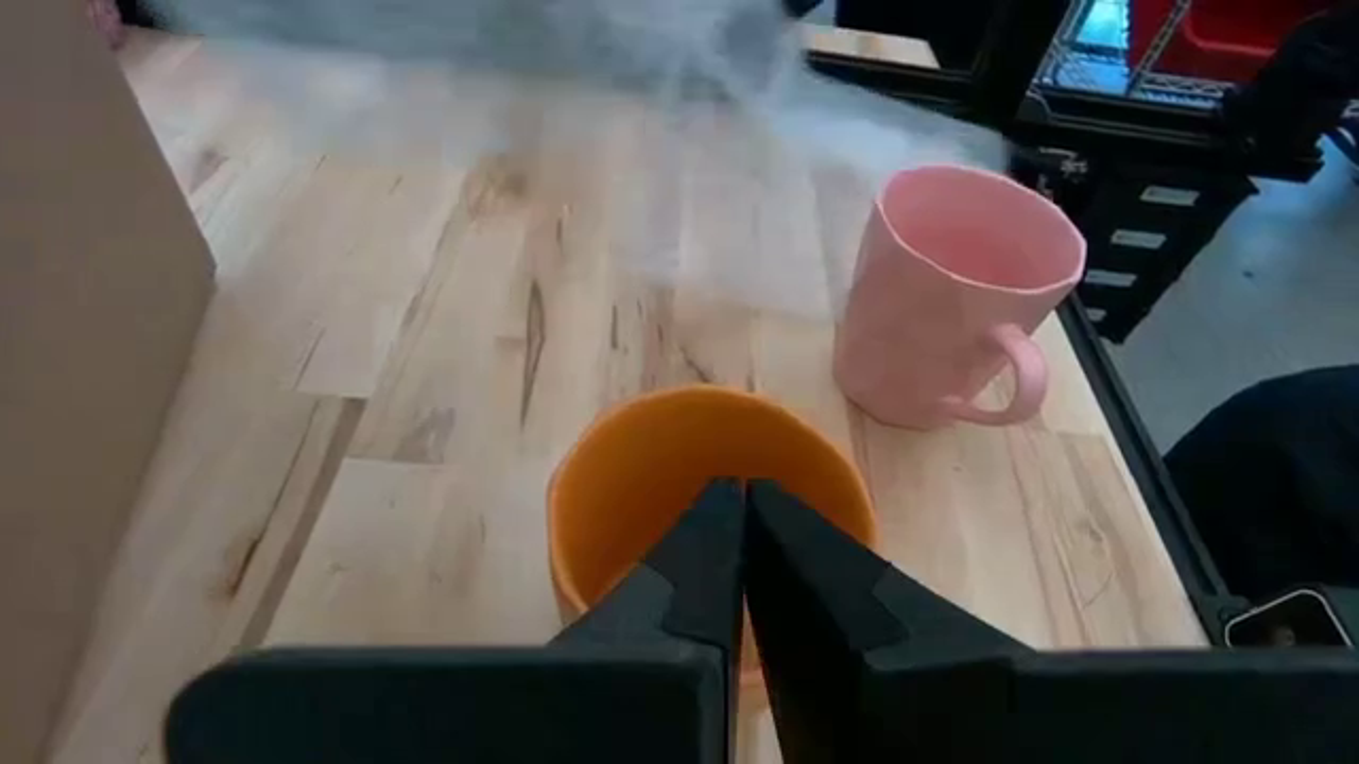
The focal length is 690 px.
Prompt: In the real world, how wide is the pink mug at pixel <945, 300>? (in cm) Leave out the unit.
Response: 8.1

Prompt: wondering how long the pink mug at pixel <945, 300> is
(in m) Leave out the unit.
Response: 0.122

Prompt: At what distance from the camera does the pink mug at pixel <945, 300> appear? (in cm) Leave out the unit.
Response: 28.0

